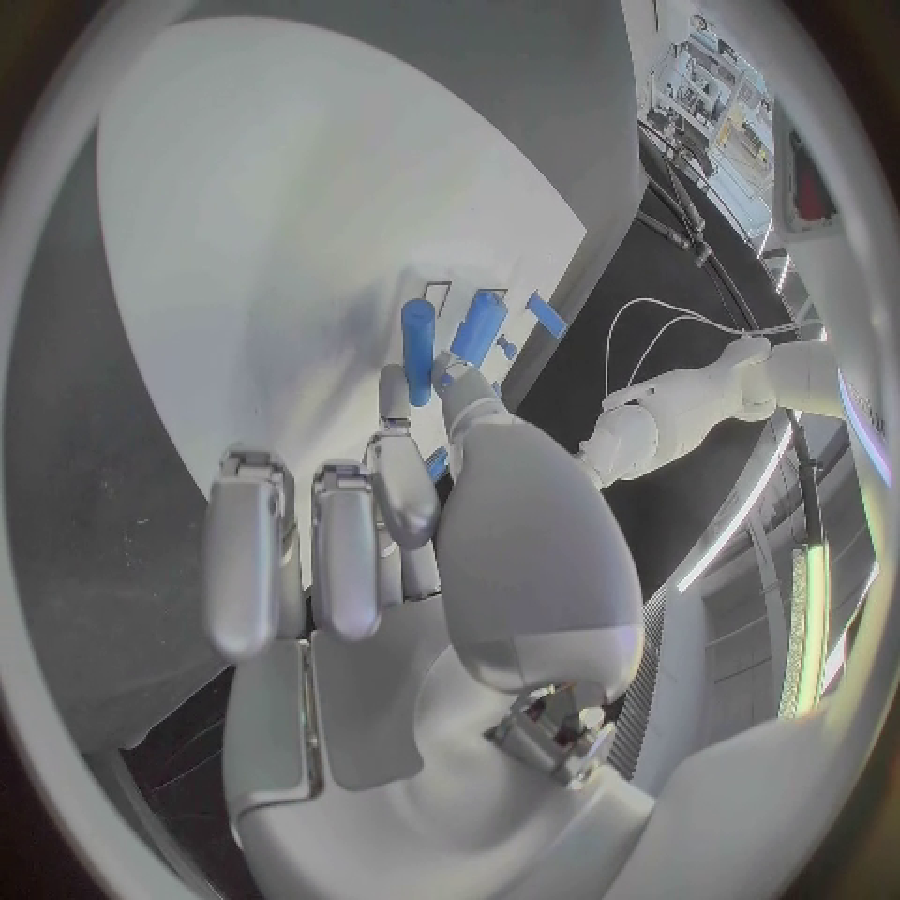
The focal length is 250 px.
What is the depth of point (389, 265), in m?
0.10
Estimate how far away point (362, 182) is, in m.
0.06
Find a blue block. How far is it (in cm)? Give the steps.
Pixel: (477, 336)
Opposite edges: (465, 319), (495, 334)
Span in pixels = √((495 − 465)² + (334 − 319)²) = 34 px
Actual span ≈ 2.0 cm
Depth = focal length × actual span ÷ span in pixels = 250 × 2.0 ÷ 34 = 14.7 cm
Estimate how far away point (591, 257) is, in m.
0.34
